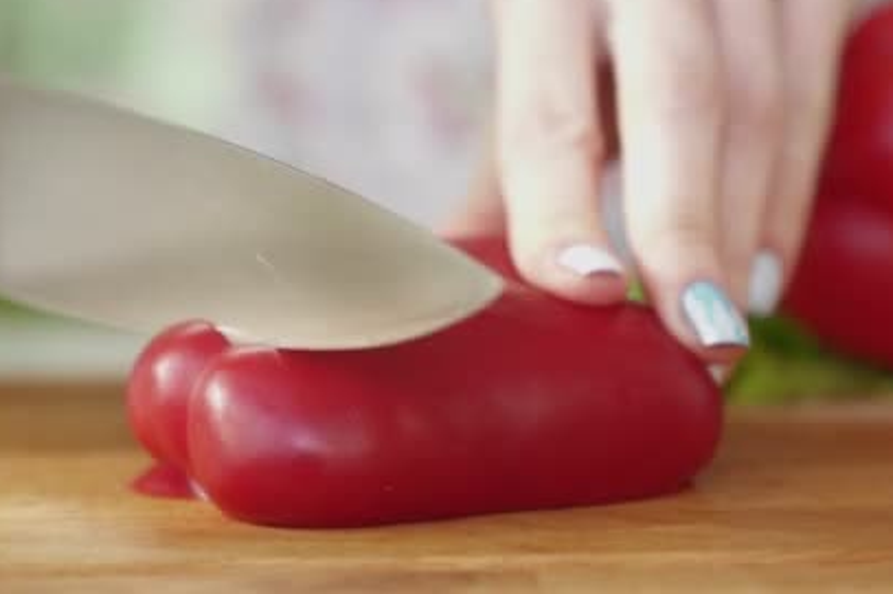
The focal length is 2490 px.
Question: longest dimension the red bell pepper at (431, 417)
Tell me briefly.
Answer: 95 mm end to end.

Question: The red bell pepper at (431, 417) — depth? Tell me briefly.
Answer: Roughly 404 mm.

